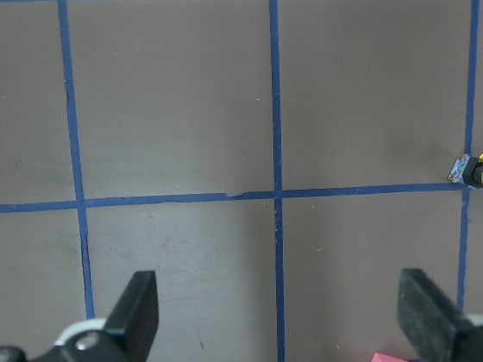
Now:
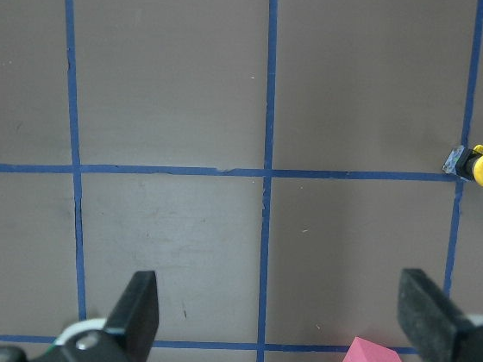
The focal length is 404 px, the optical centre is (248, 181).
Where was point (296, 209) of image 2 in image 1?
[309, 229]
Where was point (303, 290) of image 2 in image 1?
[320, 309]
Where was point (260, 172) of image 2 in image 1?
[271, 194]
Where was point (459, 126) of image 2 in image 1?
[461, 135]
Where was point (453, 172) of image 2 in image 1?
[460, 181]
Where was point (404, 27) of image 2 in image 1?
[402, 42]
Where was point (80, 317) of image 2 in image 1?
hidden
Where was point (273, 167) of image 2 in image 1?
[283, 188]
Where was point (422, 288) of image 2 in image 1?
on the gripper
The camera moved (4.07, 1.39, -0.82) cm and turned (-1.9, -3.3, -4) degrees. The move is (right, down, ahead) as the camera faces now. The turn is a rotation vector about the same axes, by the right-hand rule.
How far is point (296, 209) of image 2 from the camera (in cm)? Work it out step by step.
In image 1: (309, 229)
Lens distortion: small
Without the rotation = (309, 229) rotated by (1.9, 3.3, 4) degrees = (330, 221)
Shift in x = 330 - 296 = 34 px
Pixels from centre = 330 - 248 = 82 px
Depth = (focal length × move right - pixels from centre × move ahead) / shift = (404 × 4.07 - 82 × (-0.82)) / 34 = (1644.28 - (-67.24)) / 34 = 1711.52 / 34 = 50.3 cm
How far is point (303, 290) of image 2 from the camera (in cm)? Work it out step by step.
In image 1: (320, 309)
Lens distortion: small
Without the rotation = (320, 309) rotated by (1.9, 3.3, 4) degrees = (335, 301)
Shift in x = 335 - 303 = 32 px
Pixels from centre = 335 - 248 = 87 px
Depth = (focal length × move right - pixels from centre × move ahead) / shift = (404 × 4.07 - 87 × (-0.82)) / 32 = (1644.28 - (-71.34)) / 32 = 1715.62 / 32 = 53.6 cm
